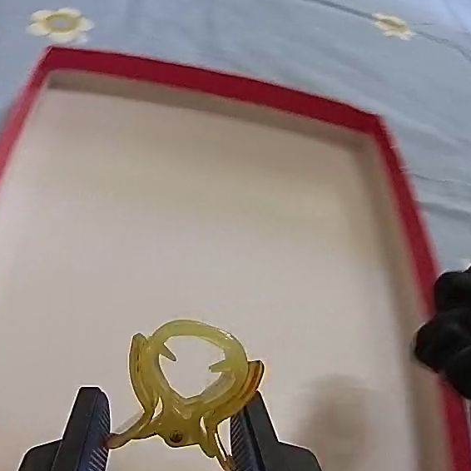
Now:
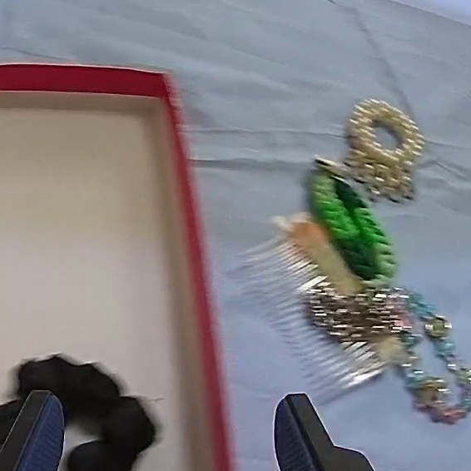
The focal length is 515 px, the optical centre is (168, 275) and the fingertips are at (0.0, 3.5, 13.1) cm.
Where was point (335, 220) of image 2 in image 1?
out of view
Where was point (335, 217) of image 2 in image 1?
out of view
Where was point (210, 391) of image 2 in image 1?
[445, 412]
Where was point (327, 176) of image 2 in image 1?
out of view
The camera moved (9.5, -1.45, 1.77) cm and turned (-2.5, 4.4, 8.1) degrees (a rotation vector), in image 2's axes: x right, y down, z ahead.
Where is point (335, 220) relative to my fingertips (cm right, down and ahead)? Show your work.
Match in image 1: out of view, so can't triangulate
Depth ≈ 25.7 cm
Right of the camera ≈ 8.7 cm
Down from the camera ≈ -2.9 cm
Offset = (right, down, depth) − fingertips = (8.7, -2.9, 25.7) − (0.0, 3.5, 13.1) = (8.7, -6.4, 12.6) cm
Between the fingers? no
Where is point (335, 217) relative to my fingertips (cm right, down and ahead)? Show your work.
Match in image 1: out of view, so can't triangulate
Depth ≈ 25.8 cm
Right of the camera ≈ 8.7 cm
Down from the camera ≈ -3.0 cm
Offset = (right, down, depth) − fingertips = (8.7, -3.0, 25.8) − (0.0, 3.5, 13.1) = (8.7, -6.5, 12.7) cm
Between the fingers? no
